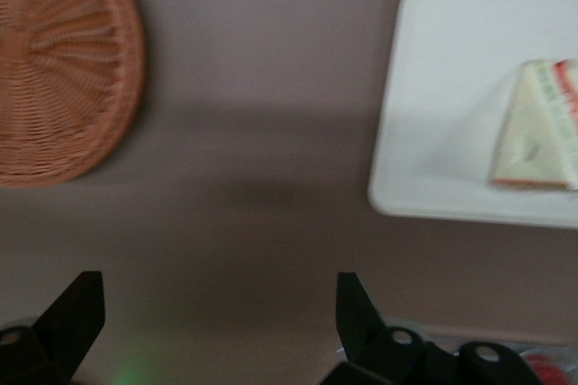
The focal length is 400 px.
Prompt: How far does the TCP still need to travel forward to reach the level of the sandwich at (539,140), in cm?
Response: 29 cm.

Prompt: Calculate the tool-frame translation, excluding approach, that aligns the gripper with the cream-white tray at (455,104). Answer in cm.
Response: 24 cm to the right and 6 cm up.

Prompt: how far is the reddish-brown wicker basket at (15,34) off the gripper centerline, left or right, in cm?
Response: 24 cm to the left.

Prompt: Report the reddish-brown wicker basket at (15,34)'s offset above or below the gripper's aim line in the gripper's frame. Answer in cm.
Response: 13 cm up.

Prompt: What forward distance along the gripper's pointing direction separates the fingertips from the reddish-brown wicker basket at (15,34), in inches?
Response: 11 in.

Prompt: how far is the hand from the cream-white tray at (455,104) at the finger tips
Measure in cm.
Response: 38 cm.

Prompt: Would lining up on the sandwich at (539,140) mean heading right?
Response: Yep.

